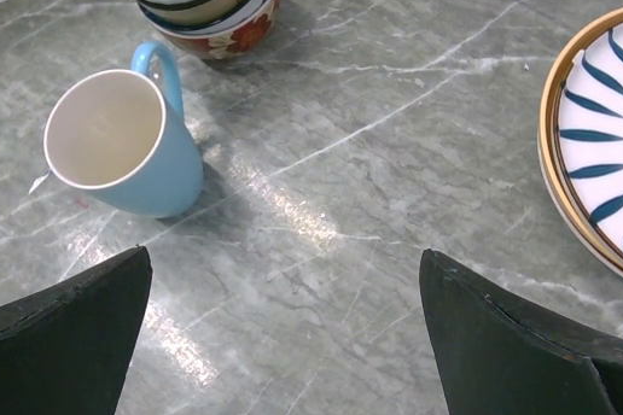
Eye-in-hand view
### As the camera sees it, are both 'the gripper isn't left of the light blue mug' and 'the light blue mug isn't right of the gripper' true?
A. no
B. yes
B

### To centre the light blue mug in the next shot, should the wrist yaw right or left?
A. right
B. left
B

